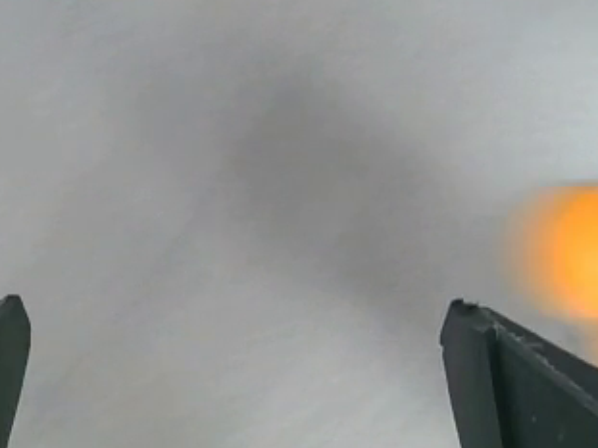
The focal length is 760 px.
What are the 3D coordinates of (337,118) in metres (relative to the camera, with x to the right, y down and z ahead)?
(0.014, -0.038, 0.275)

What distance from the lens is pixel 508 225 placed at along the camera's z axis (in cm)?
26.7

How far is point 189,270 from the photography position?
296mm

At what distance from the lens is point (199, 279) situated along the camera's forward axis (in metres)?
0.295

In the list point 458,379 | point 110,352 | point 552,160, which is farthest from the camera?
point 110,352

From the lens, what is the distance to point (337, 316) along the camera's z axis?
0.285m

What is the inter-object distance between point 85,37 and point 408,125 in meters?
0.130

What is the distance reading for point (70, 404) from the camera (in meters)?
0.316

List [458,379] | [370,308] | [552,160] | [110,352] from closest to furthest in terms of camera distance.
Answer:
[458,379]
[552,160]
[370,308]
[110,352]

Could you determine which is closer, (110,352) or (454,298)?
(454,298)

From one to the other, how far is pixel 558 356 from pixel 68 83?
0.236 metres

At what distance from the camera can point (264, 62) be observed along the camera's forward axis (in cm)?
27.8

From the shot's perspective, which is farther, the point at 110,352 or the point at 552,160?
the point at 110,352

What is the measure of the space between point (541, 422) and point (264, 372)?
19.4 cm

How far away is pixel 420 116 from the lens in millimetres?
269

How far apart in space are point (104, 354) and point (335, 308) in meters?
0.100

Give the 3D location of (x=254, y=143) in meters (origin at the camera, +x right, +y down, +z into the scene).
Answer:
(-0.017, -0.030, 0.283)

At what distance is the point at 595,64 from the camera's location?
0.255 meters

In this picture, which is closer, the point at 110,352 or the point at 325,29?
the point at 325,29

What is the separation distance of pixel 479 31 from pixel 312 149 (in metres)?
0.070

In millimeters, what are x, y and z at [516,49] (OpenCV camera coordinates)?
(73, -59, 259)

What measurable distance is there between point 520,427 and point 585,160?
0.539 feet

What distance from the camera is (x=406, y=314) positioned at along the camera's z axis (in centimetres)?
27.9
